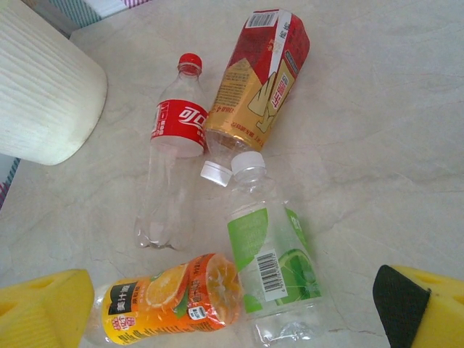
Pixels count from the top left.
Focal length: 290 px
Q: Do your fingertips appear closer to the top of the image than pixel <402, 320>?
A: yes
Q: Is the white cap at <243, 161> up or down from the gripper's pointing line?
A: down
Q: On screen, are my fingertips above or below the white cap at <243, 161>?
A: below
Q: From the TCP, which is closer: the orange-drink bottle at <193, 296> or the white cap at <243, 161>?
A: orange-drink bottle
